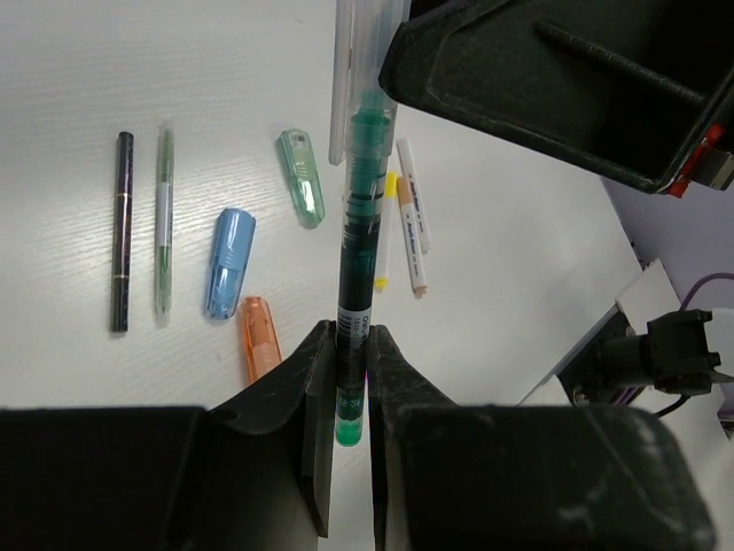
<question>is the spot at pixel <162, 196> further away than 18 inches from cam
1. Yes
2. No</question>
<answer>2</answer>
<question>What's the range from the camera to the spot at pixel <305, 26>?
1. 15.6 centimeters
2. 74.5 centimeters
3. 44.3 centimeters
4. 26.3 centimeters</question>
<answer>3</answer>
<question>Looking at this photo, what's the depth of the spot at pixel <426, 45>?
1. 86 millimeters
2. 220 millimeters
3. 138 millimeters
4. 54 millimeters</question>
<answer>1</answer>
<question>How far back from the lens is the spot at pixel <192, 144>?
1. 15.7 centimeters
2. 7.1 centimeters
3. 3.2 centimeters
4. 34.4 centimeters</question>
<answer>4</answer>
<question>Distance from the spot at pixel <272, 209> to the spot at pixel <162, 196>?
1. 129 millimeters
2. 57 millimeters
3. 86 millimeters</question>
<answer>3</answer>
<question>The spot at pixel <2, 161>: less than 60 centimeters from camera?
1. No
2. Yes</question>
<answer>2</answer>
